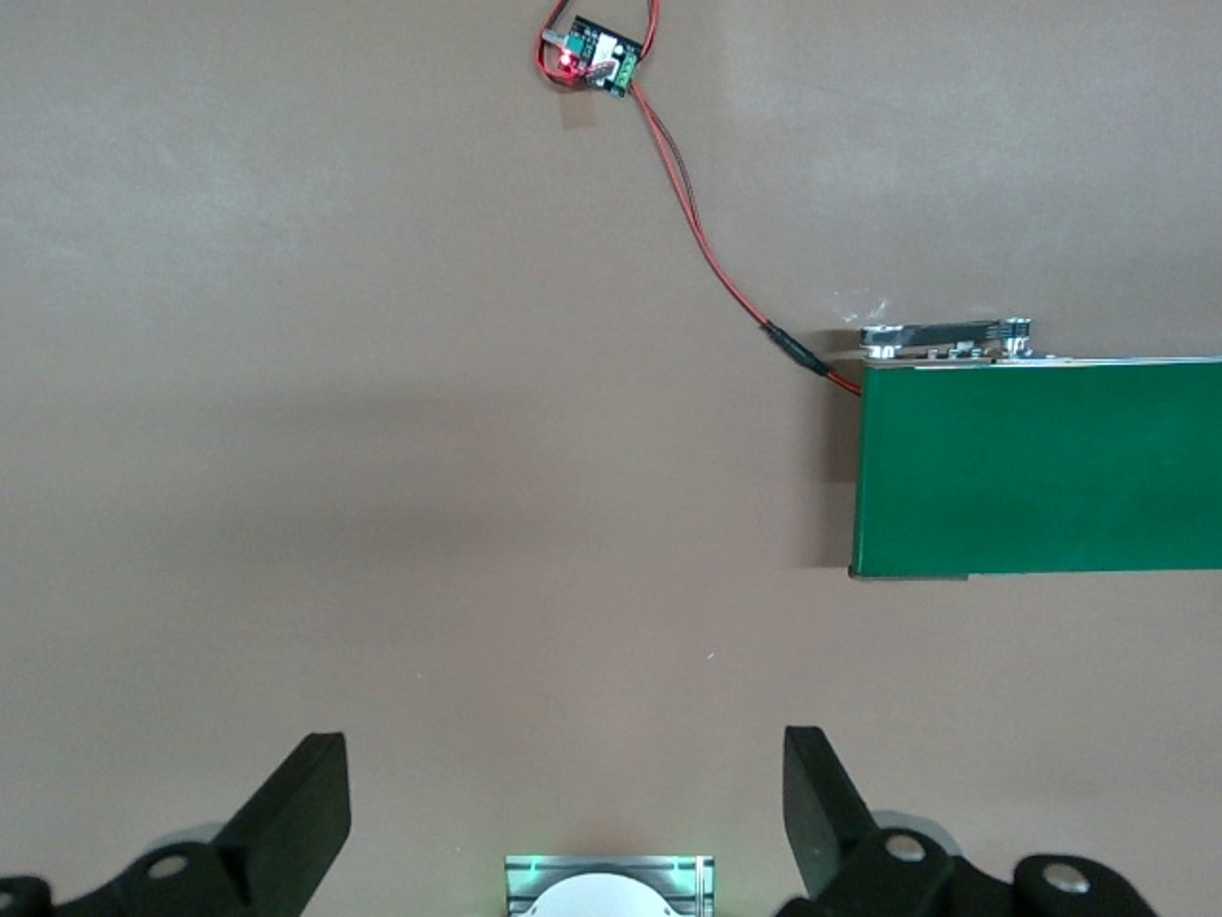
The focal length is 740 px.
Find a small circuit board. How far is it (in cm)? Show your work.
Location: (604, 58)
Edge pixels: (563, 41), (633, 72)
Span in pixels = sqrt((633 - 563)^2 + (72 - 41)^2) = 77 px
Physical span: about 5.0 cm
Depth = focal length * physical span / span in pixels = 740 * 5.0 / 77 = 48.1 cm
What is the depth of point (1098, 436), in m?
0.492
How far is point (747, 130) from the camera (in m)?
0.511
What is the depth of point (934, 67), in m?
0.497
